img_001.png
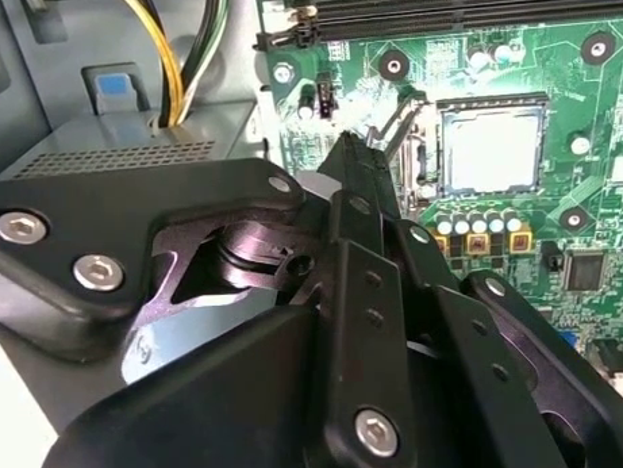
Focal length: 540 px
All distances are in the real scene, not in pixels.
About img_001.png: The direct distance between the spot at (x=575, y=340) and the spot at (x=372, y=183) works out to 0.181 metres.
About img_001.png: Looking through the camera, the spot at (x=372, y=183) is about 0.146 metres away.
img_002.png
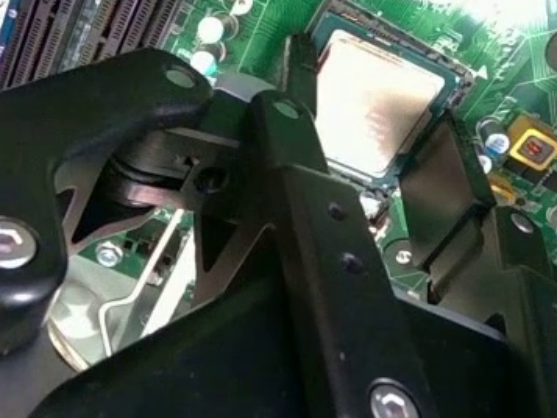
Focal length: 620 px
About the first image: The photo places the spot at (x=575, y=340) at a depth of 0.268 metres.
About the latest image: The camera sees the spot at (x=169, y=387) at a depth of 0.065 metres.
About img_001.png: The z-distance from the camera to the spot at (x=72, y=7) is 0.213 metres.
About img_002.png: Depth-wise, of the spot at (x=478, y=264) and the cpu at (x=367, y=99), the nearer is the spot at (x=478, y=264).
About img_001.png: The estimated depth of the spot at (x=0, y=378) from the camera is 0.070 metres.
